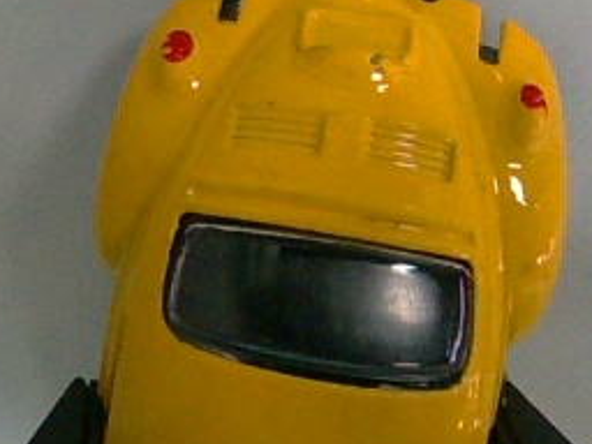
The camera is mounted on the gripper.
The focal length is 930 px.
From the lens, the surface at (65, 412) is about 0.087 m away.
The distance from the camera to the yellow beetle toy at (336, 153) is 0.079 m.
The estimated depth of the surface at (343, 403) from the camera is 0.076 m.
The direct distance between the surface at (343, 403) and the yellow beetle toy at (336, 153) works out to 0.021 m.
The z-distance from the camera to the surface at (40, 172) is 0.115 m.
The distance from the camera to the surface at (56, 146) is 0.114 m.
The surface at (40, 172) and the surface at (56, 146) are 0.004 m apart.
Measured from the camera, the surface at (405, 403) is 0.077 m away.
